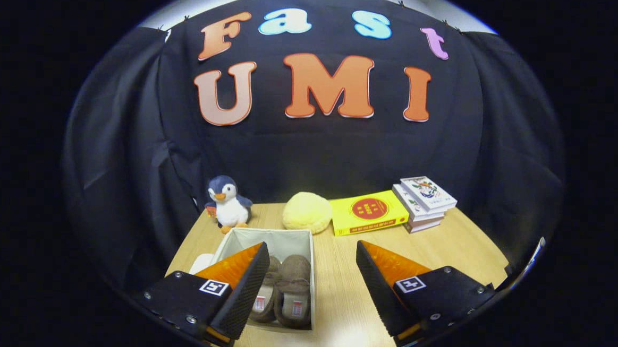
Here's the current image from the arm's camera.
Distance of the table @ column 339, row 294 from camera < 14 cm? no
So how far away from us is the yellow book @ column 369, row 215 in this picture, in cm? 56.5
what depth is the storage box @ column 283, row 242 at
[cm] 38.8
camera to pixel column 325, row 67 distance pls
[cm] 56.9
Pixel column 202, row 194: less than 200 cm from camera? yes
Tell me how far into the scene pixel column 202, row 170 sits, measured from the camera. [cm] 81.7
